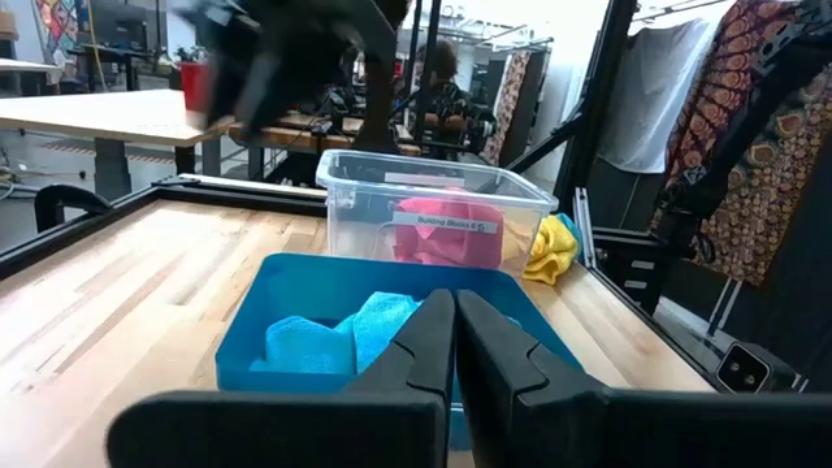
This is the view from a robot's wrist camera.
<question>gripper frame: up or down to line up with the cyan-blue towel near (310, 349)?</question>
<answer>down</answer>
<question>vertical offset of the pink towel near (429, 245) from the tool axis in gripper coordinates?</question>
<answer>106 mm down</answer>
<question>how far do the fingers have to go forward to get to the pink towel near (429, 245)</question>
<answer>326 mm</answer>
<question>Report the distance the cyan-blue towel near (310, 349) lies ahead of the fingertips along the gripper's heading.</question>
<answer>178 mm</answer>
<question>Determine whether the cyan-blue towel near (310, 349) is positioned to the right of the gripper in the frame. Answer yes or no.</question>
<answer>no</answer>
